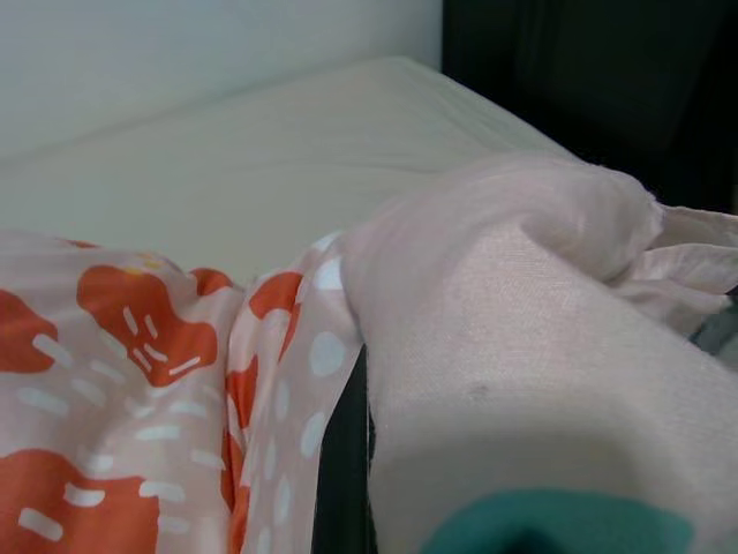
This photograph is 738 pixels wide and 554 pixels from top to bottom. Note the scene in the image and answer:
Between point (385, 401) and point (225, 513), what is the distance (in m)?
0.09

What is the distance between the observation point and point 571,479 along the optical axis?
0.07m

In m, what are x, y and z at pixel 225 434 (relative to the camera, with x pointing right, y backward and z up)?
(-0.047, -0.154, -0.054)

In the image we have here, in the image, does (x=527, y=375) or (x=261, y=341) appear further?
(x=261, y=341)

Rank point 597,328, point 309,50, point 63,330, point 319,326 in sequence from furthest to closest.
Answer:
point 309,50 > point 63,330 > point 319,326 > point 597,328

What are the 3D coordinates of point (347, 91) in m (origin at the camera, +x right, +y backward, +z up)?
(-0.041, -0.903, 0.345)

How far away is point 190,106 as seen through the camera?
895mm

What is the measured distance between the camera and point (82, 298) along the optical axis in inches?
6.60

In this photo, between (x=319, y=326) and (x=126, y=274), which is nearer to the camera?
(x=319, y=326)

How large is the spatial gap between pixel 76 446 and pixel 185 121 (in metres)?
0.86

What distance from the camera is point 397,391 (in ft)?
0.23

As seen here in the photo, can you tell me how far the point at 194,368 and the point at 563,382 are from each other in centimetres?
13.7

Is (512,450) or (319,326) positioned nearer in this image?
(512,450)

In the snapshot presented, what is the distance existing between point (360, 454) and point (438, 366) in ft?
0.06

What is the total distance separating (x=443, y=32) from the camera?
956 millimetres

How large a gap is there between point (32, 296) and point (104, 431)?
53 millimetres

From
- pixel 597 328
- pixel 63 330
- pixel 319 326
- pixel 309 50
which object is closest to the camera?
pixel 597 328

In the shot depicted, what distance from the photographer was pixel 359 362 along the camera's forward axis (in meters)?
0.07

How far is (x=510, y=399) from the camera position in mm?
72

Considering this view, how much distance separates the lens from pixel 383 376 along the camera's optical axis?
7.0 cm

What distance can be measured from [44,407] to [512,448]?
0.13m

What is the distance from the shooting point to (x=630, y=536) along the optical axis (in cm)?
7.2

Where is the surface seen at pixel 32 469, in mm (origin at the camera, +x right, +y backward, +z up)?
(-87, -122, -51)
